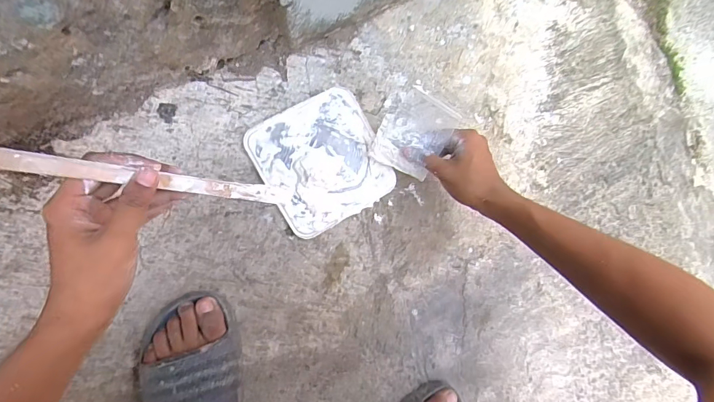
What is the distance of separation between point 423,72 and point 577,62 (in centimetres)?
30.1

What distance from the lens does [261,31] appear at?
0.484 m

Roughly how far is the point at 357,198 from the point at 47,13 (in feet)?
1.200

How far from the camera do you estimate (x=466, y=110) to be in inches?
23.63

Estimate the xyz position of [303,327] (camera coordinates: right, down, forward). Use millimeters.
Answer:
(-70, 167, 520)

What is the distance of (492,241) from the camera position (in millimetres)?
616

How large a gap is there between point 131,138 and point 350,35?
314mm

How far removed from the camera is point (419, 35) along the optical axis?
1.888 ft

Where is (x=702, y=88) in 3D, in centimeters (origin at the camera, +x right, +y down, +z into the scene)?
(74.4, -24.3, 85.5)

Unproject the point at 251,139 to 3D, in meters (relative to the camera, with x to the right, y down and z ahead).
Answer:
(-0.135, -0.078, 0.507)

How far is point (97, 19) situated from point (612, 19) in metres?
0.805

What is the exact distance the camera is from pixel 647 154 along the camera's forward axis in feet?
2.392

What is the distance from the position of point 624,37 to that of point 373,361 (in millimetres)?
725

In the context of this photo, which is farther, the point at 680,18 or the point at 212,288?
the point at 680,18

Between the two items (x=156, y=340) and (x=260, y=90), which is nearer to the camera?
(x=156, y=340)

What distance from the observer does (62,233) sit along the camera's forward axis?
284mm

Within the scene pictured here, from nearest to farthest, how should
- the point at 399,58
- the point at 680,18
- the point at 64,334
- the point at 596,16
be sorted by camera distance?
the point at 64,334, the point at 399,58, the point at 596,16, the point at 680,18

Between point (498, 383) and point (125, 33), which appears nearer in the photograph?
point (125, 33)

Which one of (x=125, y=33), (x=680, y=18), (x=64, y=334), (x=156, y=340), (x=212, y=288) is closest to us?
(x=64, y=334)

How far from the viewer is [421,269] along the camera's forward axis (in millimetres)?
566

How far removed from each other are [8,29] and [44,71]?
0.049 meters

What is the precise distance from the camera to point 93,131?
0.469 meters

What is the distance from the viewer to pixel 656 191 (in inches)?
28.78
